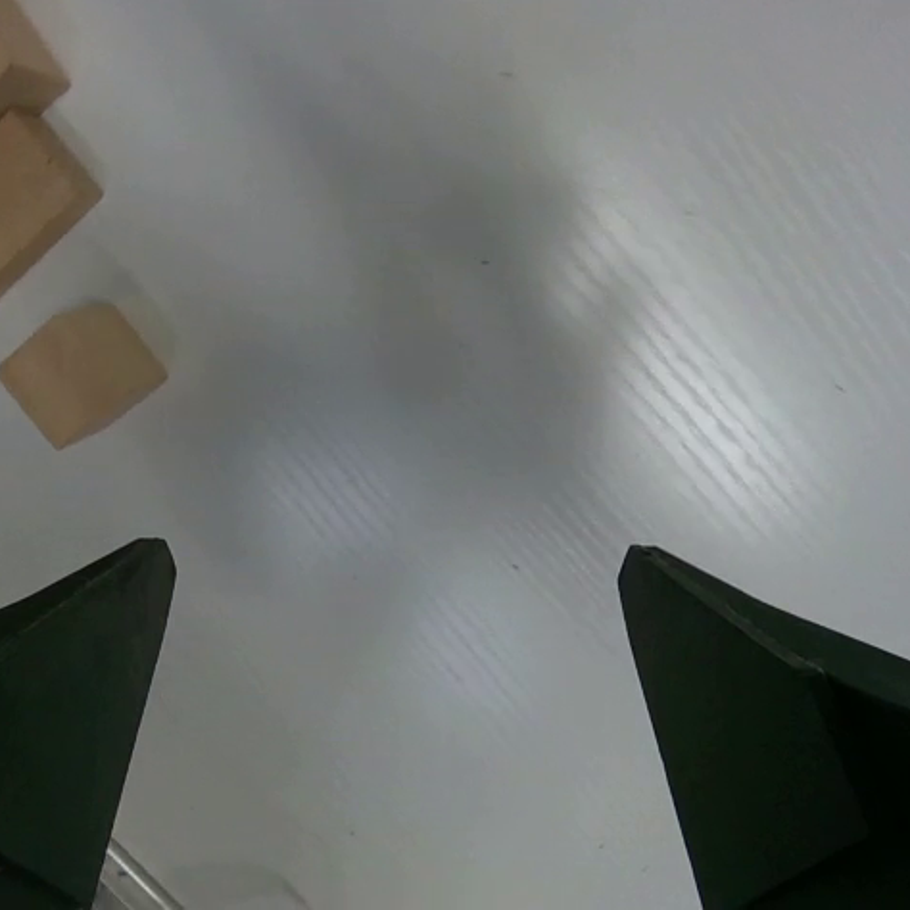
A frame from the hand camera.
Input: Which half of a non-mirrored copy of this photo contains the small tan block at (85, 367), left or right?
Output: Left.
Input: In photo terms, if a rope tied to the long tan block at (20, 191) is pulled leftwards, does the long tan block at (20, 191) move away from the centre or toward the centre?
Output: Away from the centre.
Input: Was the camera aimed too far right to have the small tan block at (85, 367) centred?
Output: Yes.
